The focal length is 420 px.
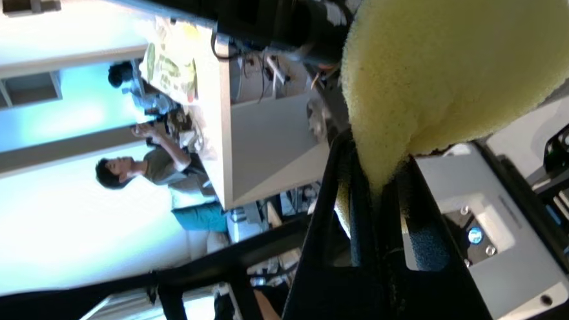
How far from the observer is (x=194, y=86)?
1.635 metres

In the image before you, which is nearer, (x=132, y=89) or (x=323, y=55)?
(x=323, y=55)

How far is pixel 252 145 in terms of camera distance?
1.999 m

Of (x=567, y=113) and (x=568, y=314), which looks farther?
(x=567, y=113)

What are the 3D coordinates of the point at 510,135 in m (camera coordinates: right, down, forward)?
(0.644, -0.070, 1.121)

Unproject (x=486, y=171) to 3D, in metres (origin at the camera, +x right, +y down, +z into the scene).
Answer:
(0.232, 0.014, 0.454)

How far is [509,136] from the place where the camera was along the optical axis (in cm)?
112.6

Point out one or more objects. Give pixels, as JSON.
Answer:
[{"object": "yellow sponge", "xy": [456, 42]}]

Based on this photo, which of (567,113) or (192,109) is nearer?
(567,113)

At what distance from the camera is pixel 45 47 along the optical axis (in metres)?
2.879

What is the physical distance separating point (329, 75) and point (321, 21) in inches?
3.69

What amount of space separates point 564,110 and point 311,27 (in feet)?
2.635

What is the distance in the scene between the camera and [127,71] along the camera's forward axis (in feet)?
15.721

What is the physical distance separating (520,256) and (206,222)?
3774mm

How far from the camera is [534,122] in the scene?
1.047 metres

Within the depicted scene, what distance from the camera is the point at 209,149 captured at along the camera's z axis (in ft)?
5.752

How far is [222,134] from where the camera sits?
1538mm

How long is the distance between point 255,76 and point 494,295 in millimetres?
3472
